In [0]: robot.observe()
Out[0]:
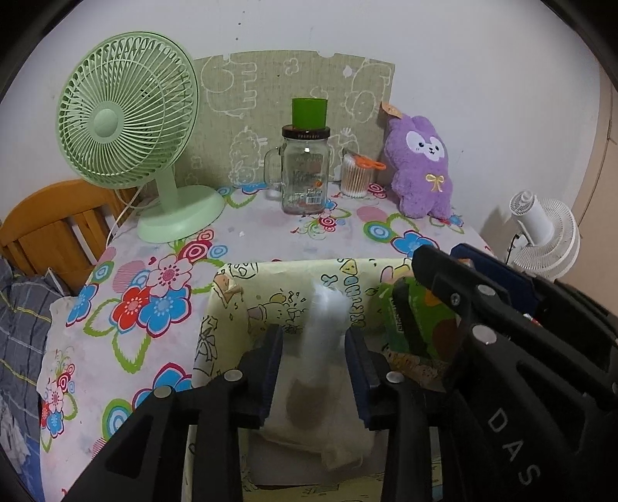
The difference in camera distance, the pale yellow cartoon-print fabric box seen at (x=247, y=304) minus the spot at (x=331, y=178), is -0.311 m.
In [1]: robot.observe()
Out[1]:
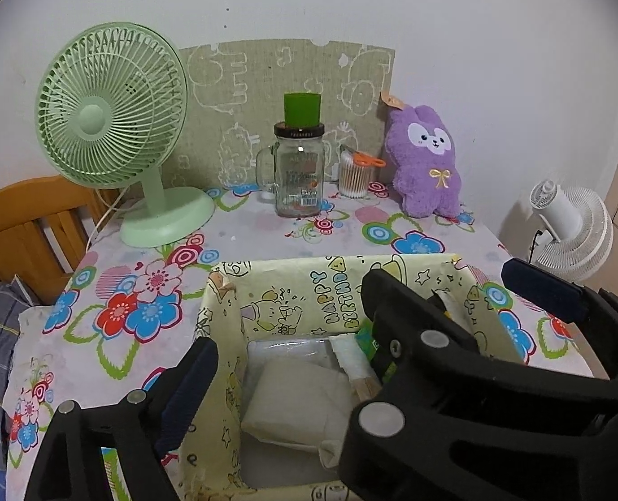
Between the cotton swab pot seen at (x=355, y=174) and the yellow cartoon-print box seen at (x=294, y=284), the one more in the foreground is the yellow cartoon-print box.
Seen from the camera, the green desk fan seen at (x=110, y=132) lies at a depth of 0.226 m.
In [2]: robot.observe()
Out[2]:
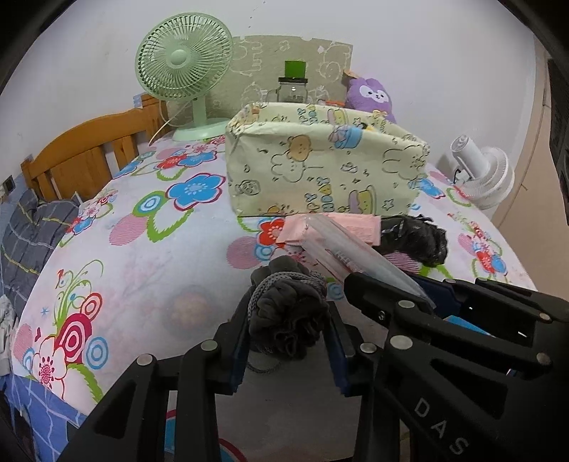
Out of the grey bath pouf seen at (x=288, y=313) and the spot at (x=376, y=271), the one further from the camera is the spot at (x=376, y=271).
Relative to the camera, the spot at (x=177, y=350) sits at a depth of 0.125 m.
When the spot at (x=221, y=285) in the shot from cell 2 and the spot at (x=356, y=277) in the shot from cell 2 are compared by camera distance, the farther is the spot at (x=221, y=285) in the shot from cell 2.
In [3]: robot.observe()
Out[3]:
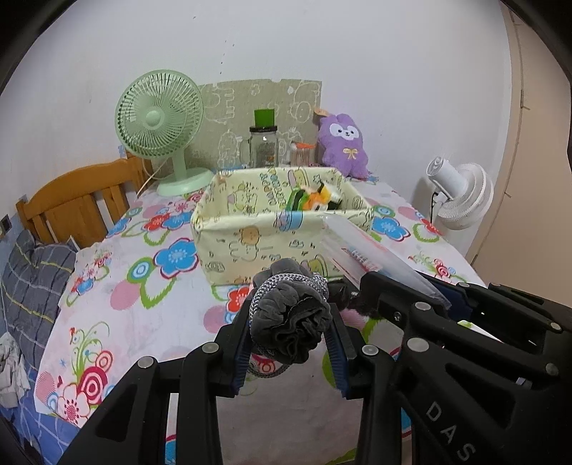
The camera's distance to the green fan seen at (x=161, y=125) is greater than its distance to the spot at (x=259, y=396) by 0.189 m.
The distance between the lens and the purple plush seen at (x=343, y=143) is 0.549 m.
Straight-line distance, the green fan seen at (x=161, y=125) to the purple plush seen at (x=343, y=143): 0.467 m.
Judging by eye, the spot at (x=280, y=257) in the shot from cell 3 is 0.245 m from the camera.
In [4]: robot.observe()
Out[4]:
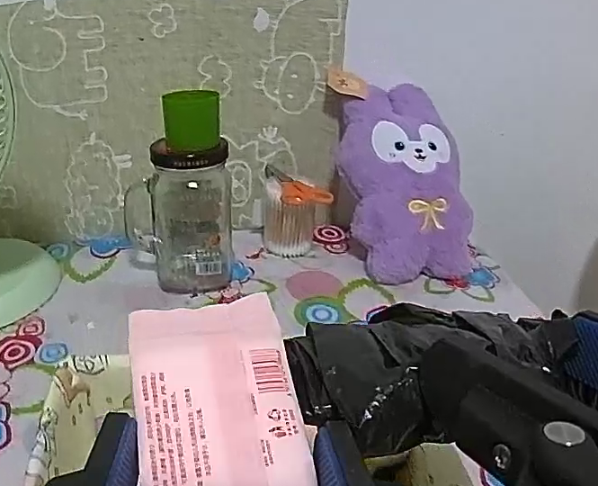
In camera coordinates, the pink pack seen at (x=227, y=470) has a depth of 0.110 m.
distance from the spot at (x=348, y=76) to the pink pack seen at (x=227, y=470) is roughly 0.558 m
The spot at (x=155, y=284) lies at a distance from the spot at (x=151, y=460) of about 0.449 m.
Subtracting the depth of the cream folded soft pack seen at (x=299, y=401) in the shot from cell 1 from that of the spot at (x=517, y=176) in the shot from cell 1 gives 0.415 m.
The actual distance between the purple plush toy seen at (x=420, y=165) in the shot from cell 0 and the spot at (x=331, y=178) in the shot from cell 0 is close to 0.193 m.
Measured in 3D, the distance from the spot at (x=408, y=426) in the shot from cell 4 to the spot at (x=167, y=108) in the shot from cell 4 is 0.397 m.
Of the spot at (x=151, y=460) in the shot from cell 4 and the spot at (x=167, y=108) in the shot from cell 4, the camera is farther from the spot at (x=167, y=108) in the shot from cell 4.
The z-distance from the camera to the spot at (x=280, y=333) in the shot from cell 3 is 0.089 m.
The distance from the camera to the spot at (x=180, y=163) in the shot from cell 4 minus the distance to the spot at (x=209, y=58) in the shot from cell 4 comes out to -0.107 m.
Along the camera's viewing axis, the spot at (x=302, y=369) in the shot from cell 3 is 0.188 m out.
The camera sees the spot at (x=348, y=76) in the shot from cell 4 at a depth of 0.611 m.
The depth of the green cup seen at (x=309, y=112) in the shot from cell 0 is 0.281 m.
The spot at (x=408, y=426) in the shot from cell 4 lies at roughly 0.136 m from the camera.
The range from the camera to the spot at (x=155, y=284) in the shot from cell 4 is 0.544 m.
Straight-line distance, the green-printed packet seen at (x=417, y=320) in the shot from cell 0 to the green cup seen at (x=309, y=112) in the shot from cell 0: 0.300 m.
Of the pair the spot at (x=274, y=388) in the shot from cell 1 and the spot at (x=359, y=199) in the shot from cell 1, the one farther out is the spot at (x=359, y=199) in the shot from cell 1.
